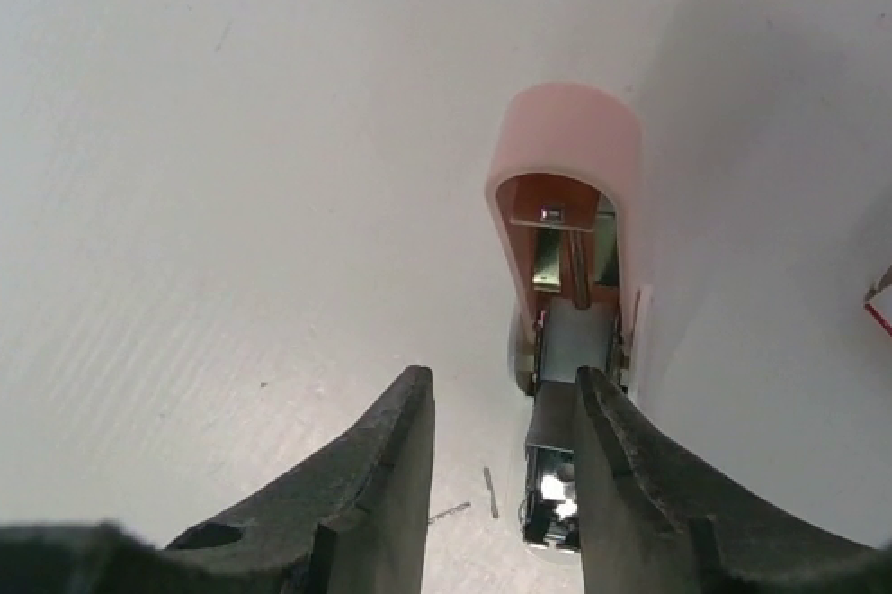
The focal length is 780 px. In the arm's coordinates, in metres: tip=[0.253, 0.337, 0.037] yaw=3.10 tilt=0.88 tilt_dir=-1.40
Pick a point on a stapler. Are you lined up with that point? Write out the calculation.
Stapler: at (565, 170)
Where the gripper would land if it went straight down: (522, 369)
Error right in the picture ≈ 0.019 m
Error up in the picture ≈ 0.036 m
Picture right, in the arm's axes = (cos(yaw), sin(yaw)) = (cos(3.10), sin(3.10)) = (-0.999, 0.042)
Picture up, in the arm's axes = (-sin(yaw), cos(yaw)) = (-0.042, -0.999)
Move = error right × picture right + error up × picture up = 0.019 × (-0.999, 0.042) + 0.036 × (-0.042, -0.999) = (-0.020, -0.035) m
Target = tip + move = (0.253, 0.337) + (-0.020, -0.035) = (0.233, 0.302) m
Distance to move = √((-0.020)² + (-0.035)²) = 0.040 m
Lined up (within 0.02 m)? 0.040 ≥ 0.02, so no
